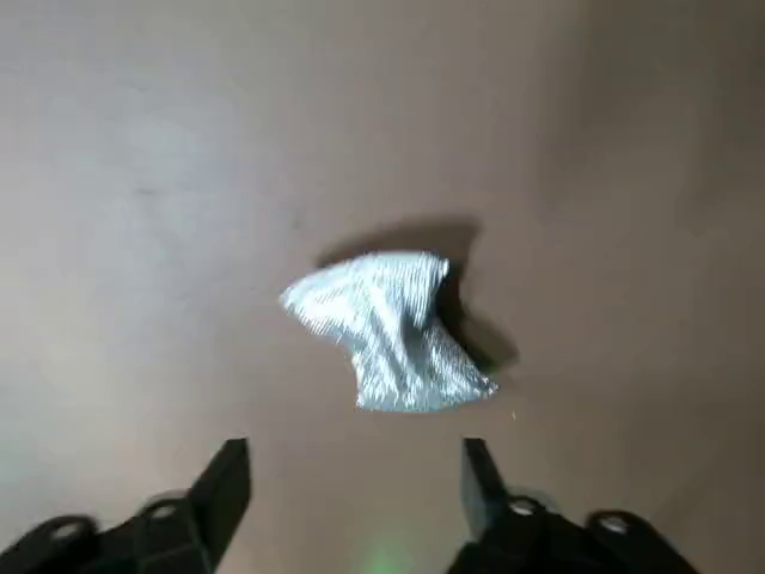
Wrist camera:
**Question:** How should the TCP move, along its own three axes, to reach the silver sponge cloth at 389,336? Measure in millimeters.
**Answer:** It's 11 mm to the right, 14 mm up and 114 mm forward.

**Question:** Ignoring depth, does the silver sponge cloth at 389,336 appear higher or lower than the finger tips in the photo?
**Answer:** The silver sponge cloth at 389,336 is higher in the photo.

